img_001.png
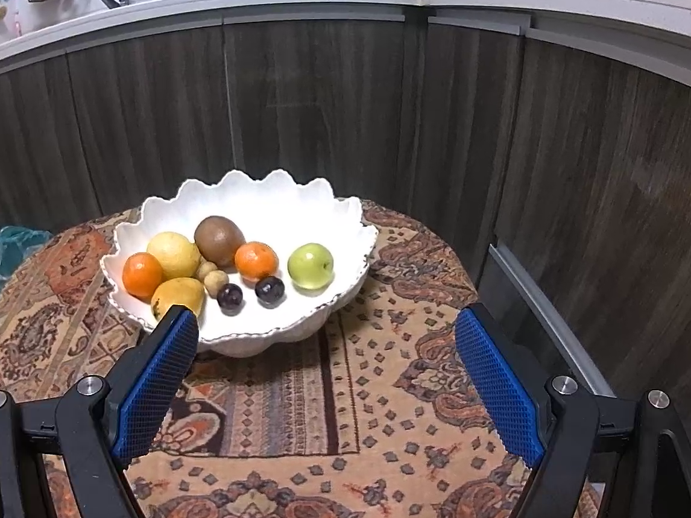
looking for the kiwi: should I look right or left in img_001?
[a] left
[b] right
a
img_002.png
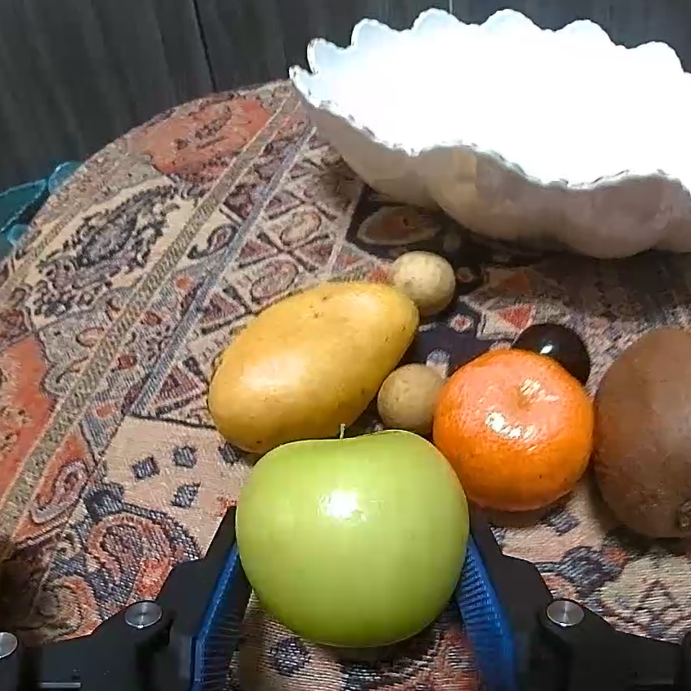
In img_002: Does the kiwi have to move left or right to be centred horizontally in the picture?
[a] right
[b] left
b
